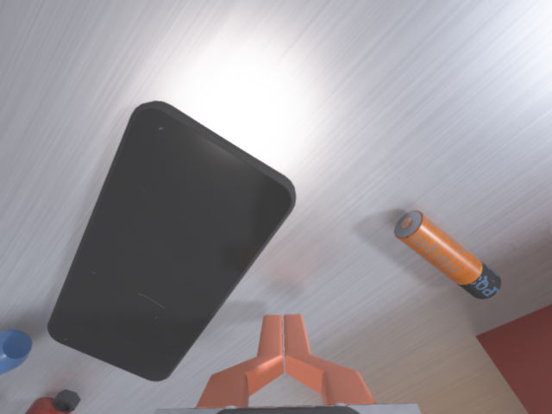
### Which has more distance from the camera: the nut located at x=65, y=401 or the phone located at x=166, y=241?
the nut

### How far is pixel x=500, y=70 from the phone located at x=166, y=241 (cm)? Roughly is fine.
~14 cm

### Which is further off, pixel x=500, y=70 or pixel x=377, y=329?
pixel x=377, y=329

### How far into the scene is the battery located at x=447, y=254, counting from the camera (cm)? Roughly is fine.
~12 cm

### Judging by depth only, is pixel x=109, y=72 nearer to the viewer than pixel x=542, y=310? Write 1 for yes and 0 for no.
1

